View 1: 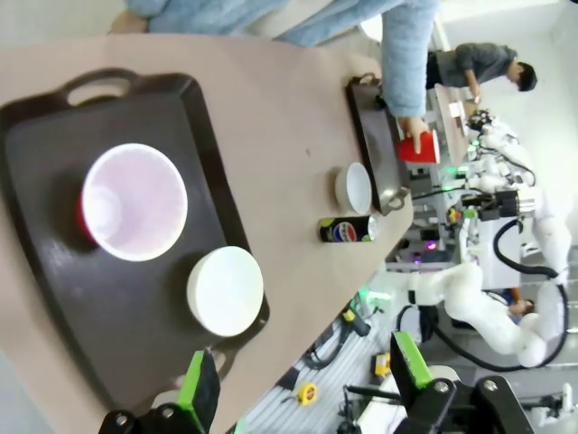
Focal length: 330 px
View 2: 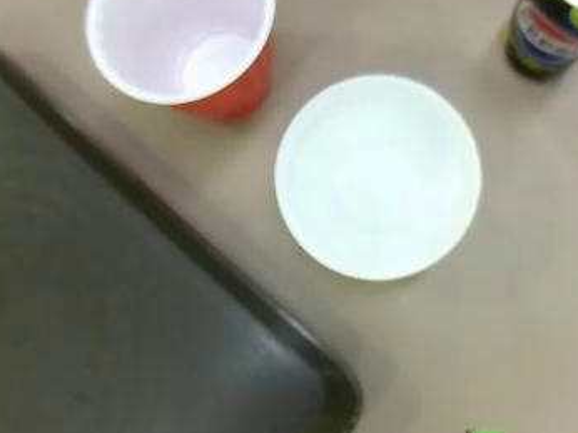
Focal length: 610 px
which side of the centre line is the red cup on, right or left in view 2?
left
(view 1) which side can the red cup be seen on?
right
